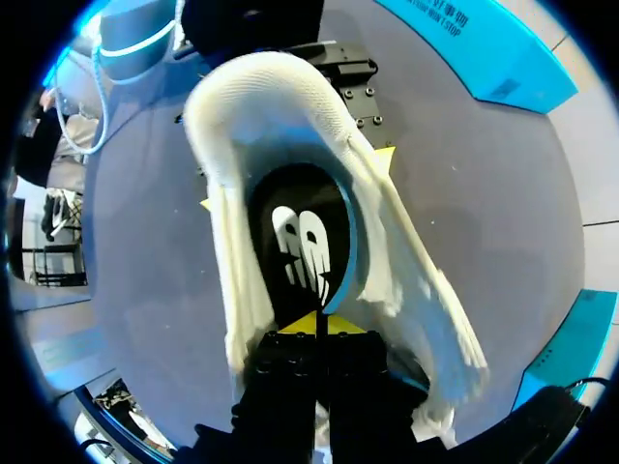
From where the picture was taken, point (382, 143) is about 106 mm away.
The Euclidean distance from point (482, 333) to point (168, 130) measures 414 mm.
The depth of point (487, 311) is 149 mm.
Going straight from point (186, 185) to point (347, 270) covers 165 mm.
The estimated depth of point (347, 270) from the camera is 109 mm.
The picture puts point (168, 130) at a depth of 161 mm.
